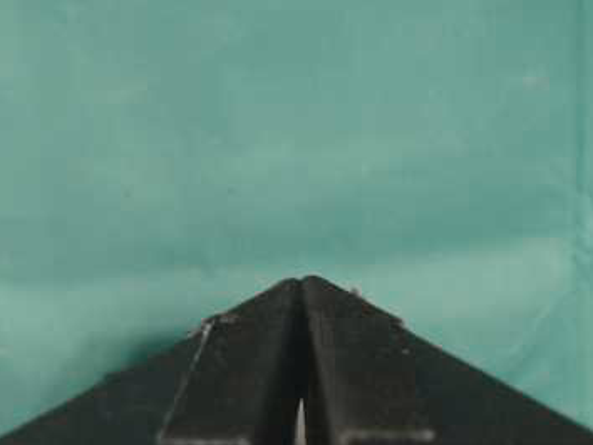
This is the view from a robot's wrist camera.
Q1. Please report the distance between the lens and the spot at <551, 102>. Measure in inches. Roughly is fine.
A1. 16 in.

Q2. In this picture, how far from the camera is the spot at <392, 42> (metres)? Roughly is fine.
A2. 0.39 m.

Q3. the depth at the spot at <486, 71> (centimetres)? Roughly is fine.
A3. 39 cm.

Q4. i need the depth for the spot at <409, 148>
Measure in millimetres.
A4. 398 mm.

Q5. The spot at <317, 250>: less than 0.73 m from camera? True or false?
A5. True.

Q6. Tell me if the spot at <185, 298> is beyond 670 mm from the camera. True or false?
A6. False.

